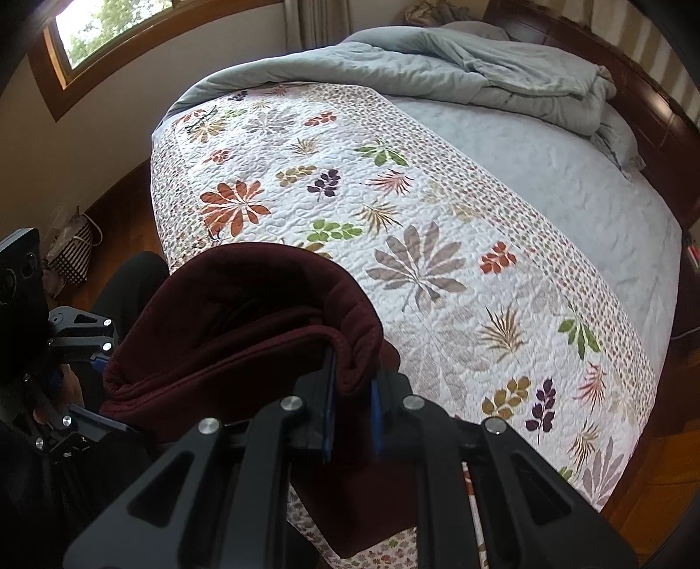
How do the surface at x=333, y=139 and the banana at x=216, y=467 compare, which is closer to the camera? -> banana not found
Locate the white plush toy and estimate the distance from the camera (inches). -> not in the image
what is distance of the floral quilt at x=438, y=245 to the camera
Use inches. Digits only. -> 18.7
